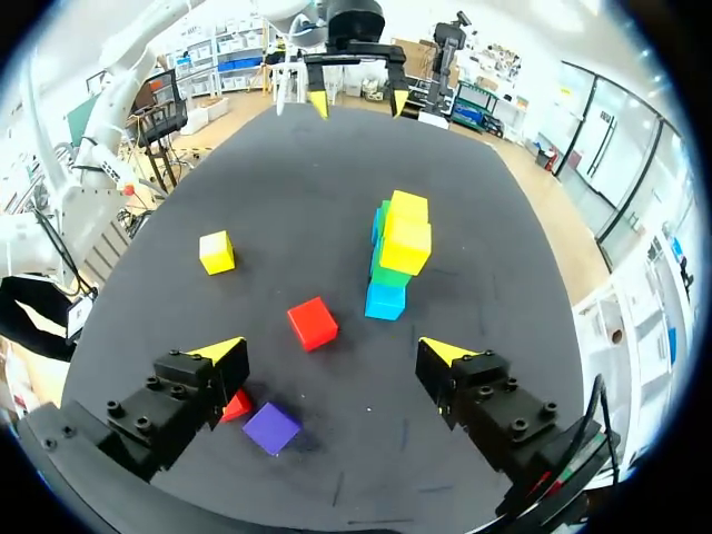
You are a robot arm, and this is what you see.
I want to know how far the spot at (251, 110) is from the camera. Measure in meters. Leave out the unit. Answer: 2.57
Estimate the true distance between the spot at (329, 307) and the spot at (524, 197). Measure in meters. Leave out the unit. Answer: 0.49
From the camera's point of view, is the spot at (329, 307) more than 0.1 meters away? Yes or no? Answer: Yes
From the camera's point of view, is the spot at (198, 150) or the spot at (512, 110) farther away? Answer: spot at (512, 110)
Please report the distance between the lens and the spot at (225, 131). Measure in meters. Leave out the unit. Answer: 2.14
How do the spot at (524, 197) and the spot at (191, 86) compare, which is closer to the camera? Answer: spot at (524, 197)
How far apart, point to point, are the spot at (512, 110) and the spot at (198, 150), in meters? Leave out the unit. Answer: 4.90
